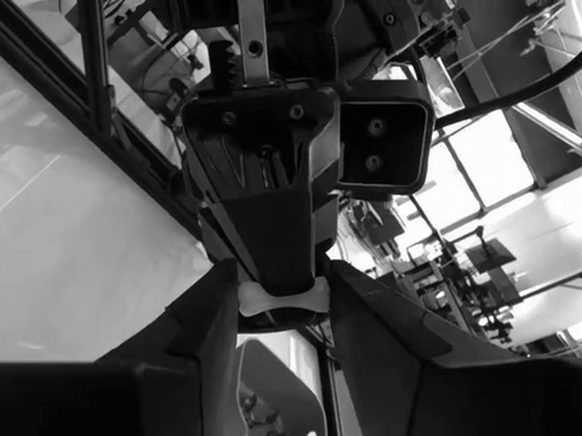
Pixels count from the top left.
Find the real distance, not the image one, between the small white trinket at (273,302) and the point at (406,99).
I get 11.6 cm.
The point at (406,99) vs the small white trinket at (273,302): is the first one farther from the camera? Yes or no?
Yes
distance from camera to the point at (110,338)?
It's about 34.1 cm away.
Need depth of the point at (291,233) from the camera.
Around 11.6 cm.
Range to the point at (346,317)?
I'd say 9.3 cm.
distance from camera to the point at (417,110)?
Somewhere near 18.0 cm.
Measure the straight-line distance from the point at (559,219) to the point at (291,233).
It comes to 492.4 cm.
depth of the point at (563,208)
Looks like 423.1 cm.
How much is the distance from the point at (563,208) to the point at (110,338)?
Somewhere around 485.7 cm.
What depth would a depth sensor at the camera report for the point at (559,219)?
It's roughly 423.1 cm from the lens.
